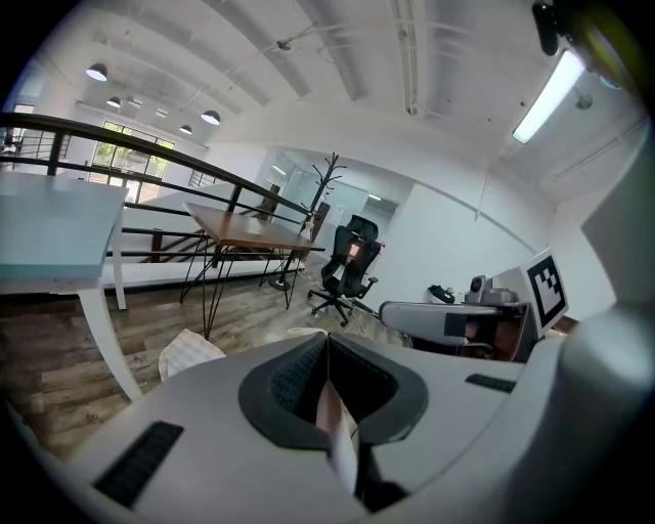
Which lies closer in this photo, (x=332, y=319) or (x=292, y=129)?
(x=332, y=319)

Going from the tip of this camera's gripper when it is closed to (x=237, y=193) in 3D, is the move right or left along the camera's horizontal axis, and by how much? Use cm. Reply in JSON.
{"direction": "left", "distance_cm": 78.2}

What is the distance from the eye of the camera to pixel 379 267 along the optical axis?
85.95 inches

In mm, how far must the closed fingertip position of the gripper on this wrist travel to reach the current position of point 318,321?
1586

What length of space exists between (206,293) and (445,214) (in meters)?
2.96

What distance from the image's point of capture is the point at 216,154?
13.399 ft

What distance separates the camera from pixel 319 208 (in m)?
2.57

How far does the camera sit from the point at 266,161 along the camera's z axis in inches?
136.97

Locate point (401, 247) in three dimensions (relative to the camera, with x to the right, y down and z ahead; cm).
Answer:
(107.5, -18.5, 205.8)

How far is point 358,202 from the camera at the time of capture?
13.615ft

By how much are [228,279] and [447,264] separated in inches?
107.37

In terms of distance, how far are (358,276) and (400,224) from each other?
113.0 centimetres

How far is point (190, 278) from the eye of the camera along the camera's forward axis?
41.79 inches

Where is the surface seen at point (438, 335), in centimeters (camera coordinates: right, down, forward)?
(9.1, 6.1, 10.2)

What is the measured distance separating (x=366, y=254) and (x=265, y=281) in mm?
1223

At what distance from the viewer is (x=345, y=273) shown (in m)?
1.55

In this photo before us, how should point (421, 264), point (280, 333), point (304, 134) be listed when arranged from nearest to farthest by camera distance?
point (280, 333) → point (421, 264) → point (304, 134)

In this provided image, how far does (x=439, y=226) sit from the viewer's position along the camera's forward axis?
185.3 cm

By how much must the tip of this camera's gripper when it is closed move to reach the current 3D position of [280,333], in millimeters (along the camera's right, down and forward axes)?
(-379, 553, 1079)

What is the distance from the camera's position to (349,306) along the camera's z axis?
6.429ft

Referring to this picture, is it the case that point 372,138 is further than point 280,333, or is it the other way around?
point 372,138

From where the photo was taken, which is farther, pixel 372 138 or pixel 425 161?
pixel 372 138

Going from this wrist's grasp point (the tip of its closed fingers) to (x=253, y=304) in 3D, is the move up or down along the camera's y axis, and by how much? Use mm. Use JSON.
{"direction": "down", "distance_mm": 361}

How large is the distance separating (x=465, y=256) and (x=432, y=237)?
550 millimetres

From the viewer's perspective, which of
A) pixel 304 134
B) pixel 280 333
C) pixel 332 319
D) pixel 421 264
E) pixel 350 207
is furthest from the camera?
pixel 350 207

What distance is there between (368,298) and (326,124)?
11.100ft

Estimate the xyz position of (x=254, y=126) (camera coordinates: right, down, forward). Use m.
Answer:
(-2.018, -3.795, 3.333)
